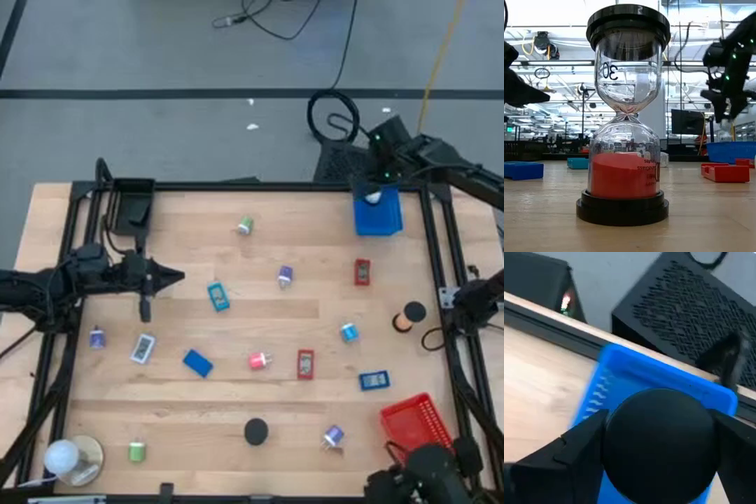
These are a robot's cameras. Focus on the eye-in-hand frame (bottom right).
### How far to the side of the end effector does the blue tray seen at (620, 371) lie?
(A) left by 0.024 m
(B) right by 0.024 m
A

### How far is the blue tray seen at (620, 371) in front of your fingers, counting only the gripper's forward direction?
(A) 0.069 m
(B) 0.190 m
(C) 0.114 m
C

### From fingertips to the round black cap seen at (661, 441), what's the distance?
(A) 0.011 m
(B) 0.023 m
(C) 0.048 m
B

